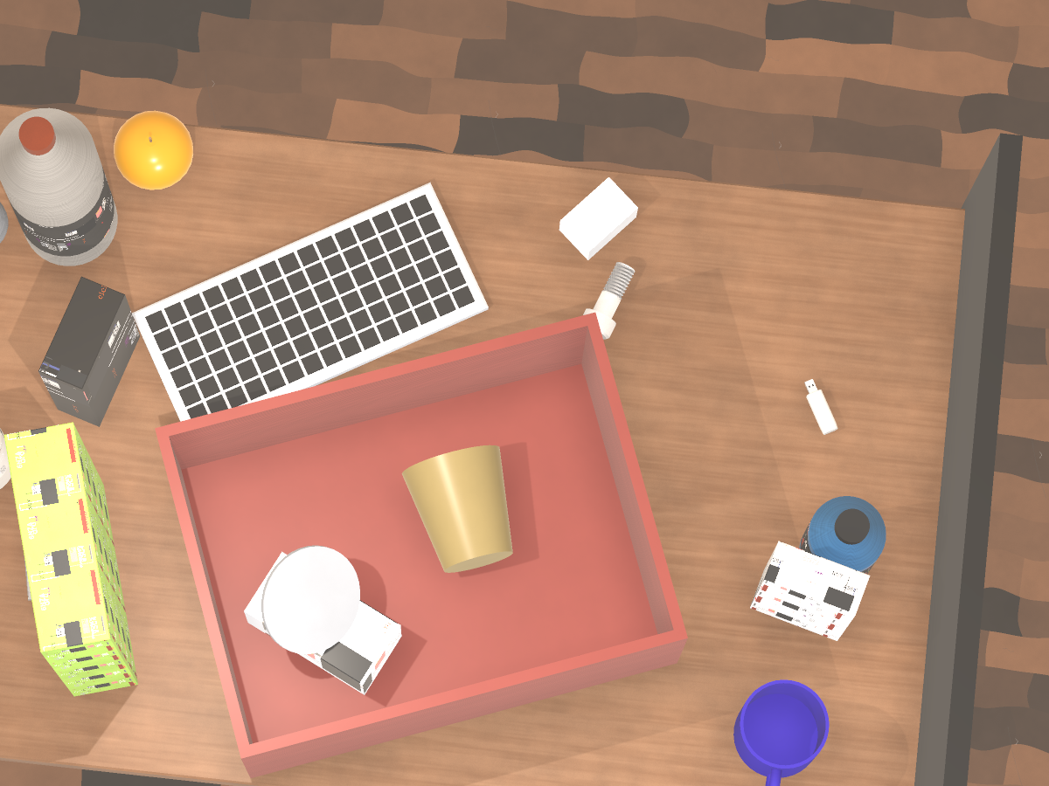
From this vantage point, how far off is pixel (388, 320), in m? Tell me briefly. By my estimate, pixel (388, 320) is 3.71 m from the camera.
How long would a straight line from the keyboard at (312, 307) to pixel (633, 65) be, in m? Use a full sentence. The segment joining the keyboard at (312, 307) and pixel (633, 65) has a length of 0.95 m.
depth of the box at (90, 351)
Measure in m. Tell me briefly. The box at (90, 351) sits 3.53 m from the camera.
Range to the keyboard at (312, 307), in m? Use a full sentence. The camera is separated from the keyboard at (312, 307) by 3.71 m.
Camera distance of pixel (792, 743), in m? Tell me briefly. In camera coordinates, pixel (792, 743) has a depth of 3.65 m.
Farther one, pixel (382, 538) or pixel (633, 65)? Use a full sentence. Comparing pixel (633, 65) and pixel (382, 538), the more distant object is pixel (633, 65).
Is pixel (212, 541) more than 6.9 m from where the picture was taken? no
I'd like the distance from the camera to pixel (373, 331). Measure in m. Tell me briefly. The range from the camera to pixel (373, 331) is 3.70 m.
